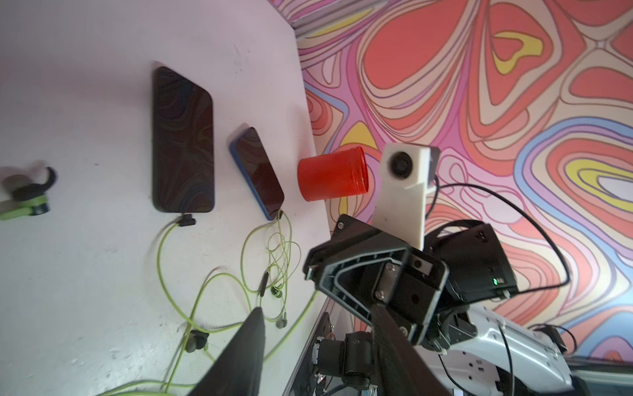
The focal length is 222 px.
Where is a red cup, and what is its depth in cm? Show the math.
Pixel: (331, 176)
Endpoints: (329, 154), (338, 197)
Size in the image = √((338 − 329)² + (197 − 154)²) = 44 px
Physical size ≈ 9.7 cm
Distance = focal length × physical size / size in the image = 222 × 9.7 / 44 = 48.9 cm
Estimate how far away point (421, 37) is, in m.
0.578
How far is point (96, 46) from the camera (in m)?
0.189
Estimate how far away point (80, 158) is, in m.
0.171
